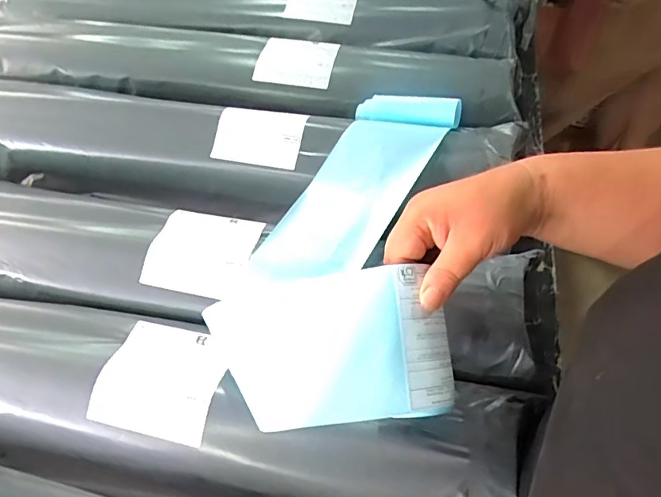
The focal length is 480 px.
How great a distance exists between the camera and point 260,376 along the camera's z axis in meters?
0.349

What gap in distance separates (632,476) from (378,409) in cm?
14.2

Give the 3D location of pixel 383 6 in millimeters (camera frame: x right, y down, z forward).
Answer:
(78, -358, 709)

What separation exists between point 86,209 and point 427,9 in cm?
53.3

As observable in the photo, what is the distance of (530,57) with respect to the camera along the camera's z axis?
777 mm

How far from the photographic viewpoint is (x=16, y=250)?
491 mm

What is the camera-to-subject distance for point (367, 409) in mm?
311

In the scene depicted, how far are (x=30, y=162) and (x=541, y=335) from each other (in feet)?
2.130

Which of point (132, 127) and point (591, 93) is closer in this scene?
point (132, 127)

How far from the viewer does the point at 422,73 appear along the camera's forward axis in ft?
1.983

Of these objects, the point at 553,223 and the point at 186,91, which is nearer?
the point at 553,223

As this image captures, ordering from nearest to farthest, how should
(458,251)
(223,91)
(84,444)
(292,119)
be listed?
(458,251) < (84,444) < (292,119) < (223,91)

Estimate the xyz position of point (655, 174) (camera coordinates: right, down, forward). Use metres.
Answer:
(0.231, -0.053, 0.339)

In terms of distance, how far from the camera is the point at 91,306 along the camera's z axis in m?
0.484

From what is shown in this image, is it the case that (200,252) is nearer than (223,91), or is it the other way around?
(200,252)

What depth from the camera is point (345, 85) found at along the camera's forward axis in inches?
24.49

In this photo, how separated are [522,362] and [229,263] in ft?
0.937

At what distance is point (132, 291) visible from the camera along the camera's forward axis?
0.469m

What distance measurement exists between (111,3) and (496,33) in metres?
0.604

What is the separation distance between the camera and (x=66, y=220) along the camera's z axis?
1.643 feet

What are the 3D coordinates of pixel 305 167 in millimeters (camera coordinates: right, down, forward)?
(-28, -92, 541)

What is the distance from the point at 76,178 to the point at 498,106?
0.547m

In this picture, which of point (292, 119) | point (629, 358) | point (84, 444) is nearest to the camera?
point (629, 358)
